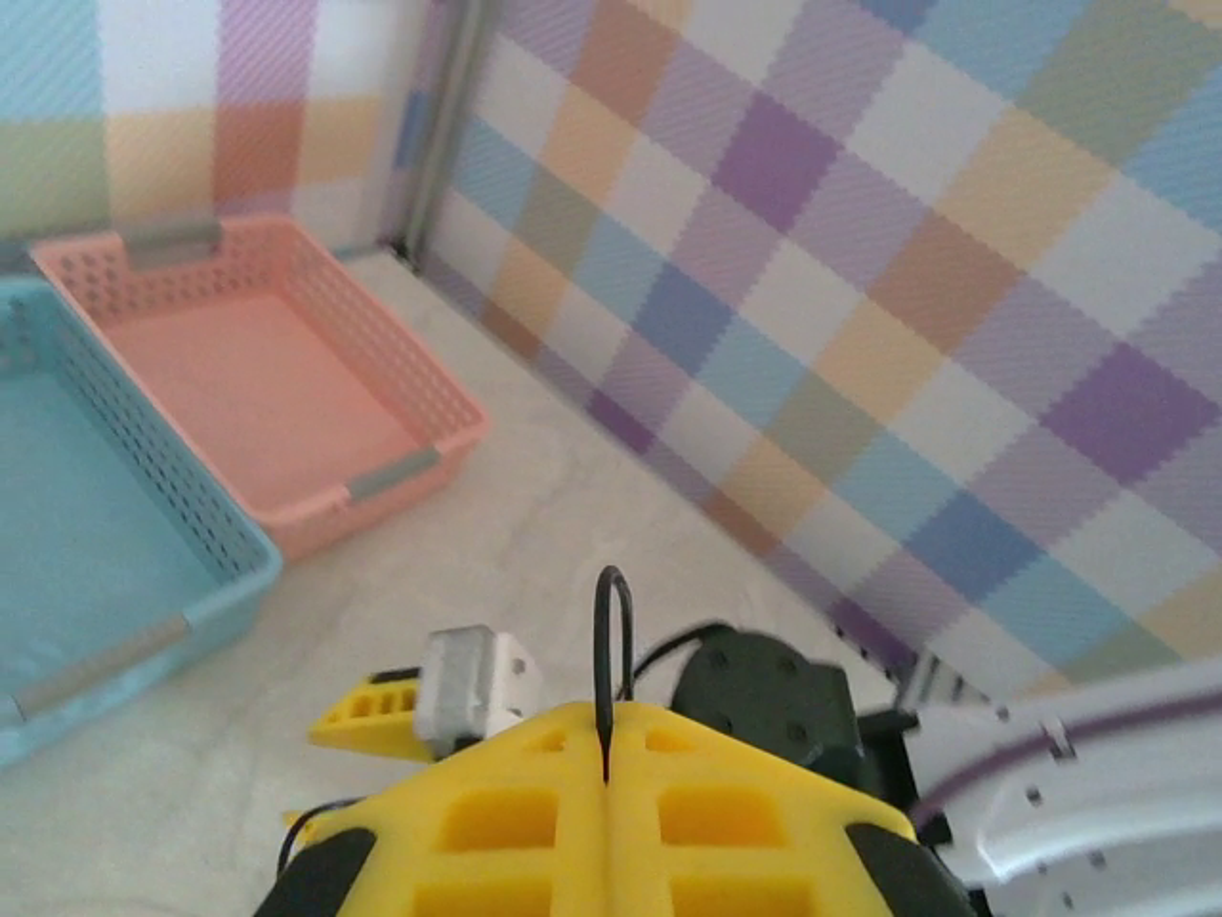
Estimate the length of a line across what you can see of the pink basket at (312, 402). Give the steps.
Physical size ≈ 29.6 cm
Edges: (168, 233), (404, 506)
Size in the image = √((404 - 168)² + (506 - 233)²) = 361 px
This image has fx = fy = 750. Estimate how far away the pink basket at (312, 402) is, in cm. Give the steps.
Depth = focal length × physical size / size in the image = 750 × 29.6 / 361 = 61.5 cm
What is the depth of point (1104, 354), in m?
0.57
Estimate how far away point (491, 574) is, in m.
0.61
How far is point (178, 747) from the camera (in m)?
0.43
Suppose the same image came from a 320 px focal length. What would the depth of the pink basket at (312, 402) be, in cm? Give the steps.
Depth = focal length × physical size / size in the image = 320 × 29.6 / 361 = 26.2 cm
